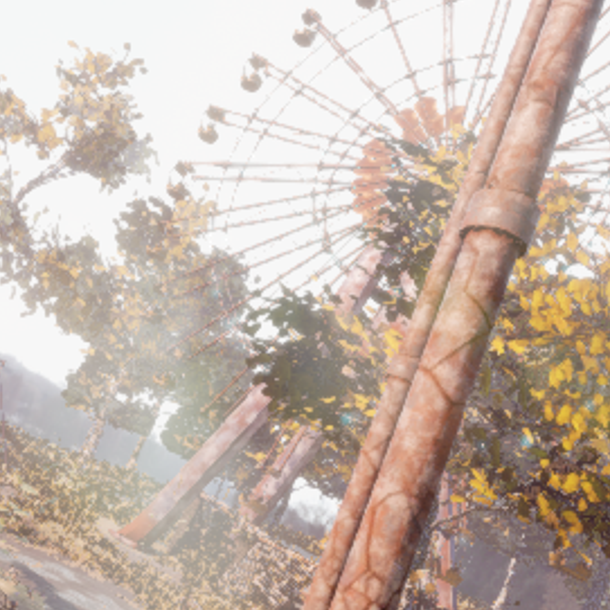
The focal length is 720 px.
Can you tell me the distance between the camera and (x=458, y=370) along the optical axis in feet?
6.99

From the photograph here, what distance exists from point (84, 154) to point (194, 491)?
33907 millimetres

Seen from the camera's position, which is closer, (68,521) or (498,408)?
(498,408)

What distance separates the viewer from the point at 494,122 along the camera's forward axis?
15.7ft

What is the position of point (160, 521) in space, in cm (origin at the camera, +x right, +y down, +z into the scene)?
(-797, 1153, 3857)

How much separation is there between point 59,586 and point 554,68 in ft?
77.7

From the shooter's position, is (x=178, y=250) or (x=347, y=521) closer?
(x=347, y=521)

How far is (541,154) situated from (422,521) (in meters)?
1.16

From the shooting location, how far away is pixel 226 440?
39.5m

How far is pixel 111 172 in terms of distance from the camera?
2439 inches

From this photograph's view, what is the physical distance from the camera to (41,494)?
126 ft

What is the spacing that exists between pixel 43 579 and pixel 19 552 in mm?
2697

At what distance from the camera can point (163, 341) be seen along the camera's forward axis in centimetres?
7432

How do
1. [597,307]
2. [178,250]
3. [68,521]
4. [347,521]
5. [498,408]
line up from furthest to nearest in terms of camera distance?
1. [178,250]
2. [68,521]
3. [597,307]
4. [498,408]
5. [347,521]

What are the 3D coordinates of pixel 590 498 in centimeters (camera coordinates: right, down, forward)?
(712, 492, 2040)

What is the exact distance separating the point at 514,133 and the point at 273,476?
134 ft

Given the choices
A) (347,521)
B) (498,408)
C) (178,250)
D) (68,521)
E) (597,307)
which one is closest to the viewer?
(347,521)

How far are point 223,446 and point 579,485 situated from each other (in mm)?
22361

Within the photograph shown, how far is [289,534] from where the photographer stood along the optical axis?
250 feet

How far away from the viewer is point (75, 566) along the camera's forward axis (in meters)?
26.9

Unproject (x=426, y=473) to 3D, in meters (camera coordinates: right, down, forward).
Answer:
(0.31, 0.45, 2.05)

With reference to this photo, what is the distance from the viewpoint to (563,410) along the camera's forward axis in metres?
20.3
